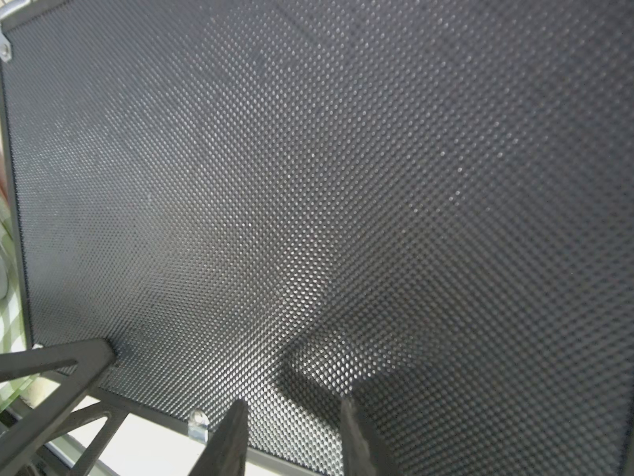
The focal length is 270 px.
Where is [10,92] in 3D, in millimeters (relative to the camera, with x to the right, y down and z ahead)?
(-173, -77, 140)

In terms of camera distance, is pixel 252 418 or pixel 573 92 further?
pixel 252 418

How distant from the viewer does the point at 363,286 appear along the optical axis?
9.3 cm

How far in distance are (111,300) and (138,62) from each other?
10.6cm

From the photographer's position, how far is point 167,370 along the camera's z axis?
0.119 meters

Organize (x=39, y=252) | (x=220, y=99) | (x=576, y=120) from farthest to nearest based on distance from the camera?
1. (x=39, y=252)
2. (x=220, y=99)
3. (x=576, y=120)

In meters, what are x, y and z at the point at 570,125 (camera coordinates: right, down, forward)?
(0.067, -0.028, 0.077)

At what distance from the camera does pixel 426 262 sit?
0.086m

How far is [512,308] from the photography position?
80 millimetres

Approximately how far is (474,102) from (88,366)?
0.606ft

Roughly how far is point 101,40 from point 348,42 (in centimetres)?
11.7

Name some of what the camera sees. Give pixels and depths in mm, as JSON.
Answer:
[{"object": "lid", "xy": [333, 206], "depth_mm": 94}]

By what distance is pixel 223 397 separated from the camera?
4.40 inches

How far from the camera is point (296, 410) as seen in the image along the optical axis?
10.3 cm

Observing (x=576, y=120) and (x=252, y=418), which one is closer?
(x=576, y=120)

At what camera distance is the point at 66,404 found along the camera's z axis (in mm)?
101

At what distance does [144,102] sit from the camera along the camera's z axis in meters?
0.116

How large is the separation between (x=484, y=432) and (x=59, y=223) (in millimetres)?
213
